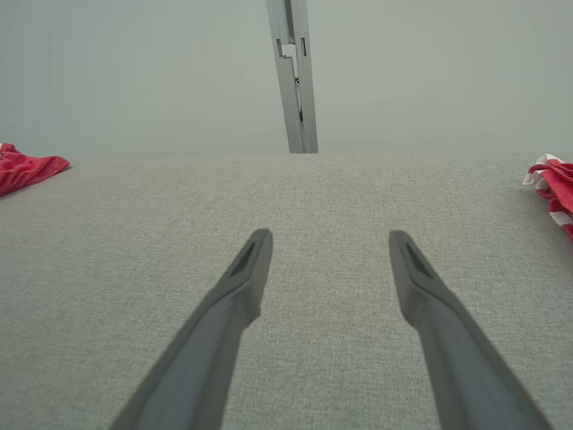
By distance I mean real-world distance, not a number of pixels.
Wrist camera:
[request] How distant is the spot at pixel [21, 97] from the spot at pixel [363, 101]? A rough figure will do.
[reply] 94 centimeters.
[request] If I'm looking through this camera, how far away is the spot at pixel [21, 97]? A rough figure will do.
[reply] 86 centimeters.
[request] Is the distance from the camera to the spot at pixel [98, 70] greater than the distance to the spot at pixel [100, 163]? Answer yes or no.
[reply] Yes.
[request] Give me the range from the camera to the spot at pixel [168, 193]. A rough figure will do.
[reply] 38 centimeters.
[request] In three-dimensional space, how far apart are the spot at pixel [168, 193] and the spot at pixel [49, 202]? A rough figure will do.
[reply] 17 centimeters.
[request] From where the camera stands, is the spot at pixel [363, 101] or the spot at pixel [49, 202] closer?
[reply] The spot at pixel [49, 202].
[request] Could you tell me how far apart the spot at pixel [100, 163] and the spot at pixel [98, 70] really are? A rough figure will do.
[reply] 39 centimeters.
